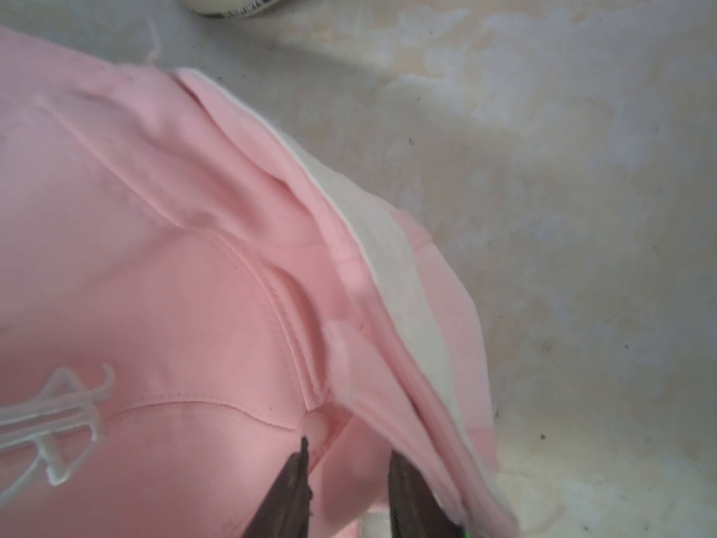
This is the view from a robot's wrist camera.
1. Tell me the distance from the camera to the point at (551, 296). Use cm. Number only.
12.5
2. Depth estimate for the point at (704, 392), please. Use cm. Number only.
11.8
3. For this image, determine the depth of the point at (247, 338). Use cm. Number only.
13.6
4. How much is the distance from the point at (704, 392) to the point at (247, 338)? Use cm. Number only.
18.7
5. Kindly provide the distance between the point at (616, 248) and the point at (620, 282). Use cm. Number only.
1.3
